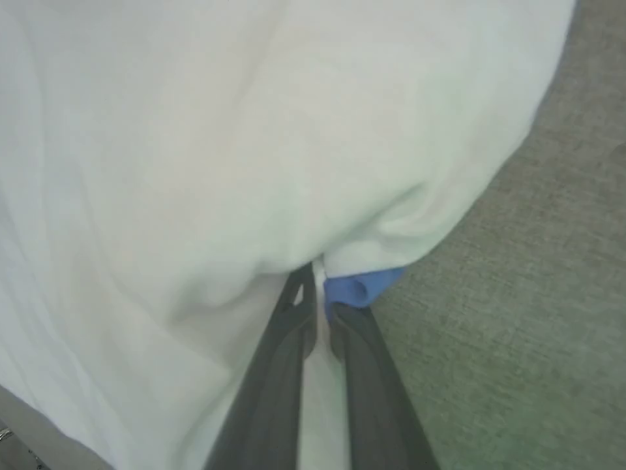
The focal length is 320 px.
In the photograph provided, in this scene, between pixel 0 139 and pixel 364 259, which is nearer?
pixel 364 259

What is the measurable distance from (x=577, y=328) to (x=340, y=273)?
60 mm

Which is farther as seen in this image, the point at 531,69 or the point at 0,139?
the point at 0,139

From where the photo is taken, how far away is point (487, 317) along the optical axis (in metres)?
0.084

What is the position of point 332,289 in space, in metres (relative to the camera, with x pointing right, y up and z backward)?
(0.005, -0.015, -0.086)

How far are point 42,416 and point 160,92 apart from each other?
16.8 cm

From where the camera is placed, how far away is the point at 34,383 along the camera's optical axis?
14.6cm

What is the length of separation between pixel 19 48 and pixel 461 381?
0.660 feet

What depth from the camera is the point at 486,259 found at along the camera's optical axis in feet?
0.274

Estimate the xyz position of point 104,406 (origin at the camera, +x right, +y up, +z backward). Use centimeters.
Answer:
(-8.8, -7.2, -13.2)

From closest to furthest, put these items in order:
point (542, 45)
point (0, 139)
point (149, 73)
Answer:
point (542, 45)
point (149, 73)
point (0, 139)

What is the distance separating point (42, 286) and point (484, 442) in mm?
166

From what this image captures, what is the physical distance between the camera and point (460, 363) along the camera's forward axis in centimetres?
8.6

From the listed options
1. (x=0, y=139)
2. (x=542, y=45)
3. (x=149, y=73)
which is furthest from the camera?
(x=0, y=139)

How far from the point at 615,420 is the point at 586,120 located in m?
0.074

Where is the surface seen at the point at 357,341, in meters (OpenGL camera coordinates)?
(0.010, -0.024, -0.073)

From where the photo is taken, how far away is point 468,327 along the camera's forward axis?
3.36 inches

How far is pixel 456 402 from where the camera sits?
0.285ft

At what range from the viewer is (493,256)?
0.272 feet

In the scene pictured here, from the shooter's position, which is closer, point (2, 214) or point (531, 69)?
point (531, 69)

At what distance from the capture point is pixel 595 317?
0.077 m

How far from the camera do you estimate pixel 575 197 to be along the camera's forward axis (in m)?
0.078
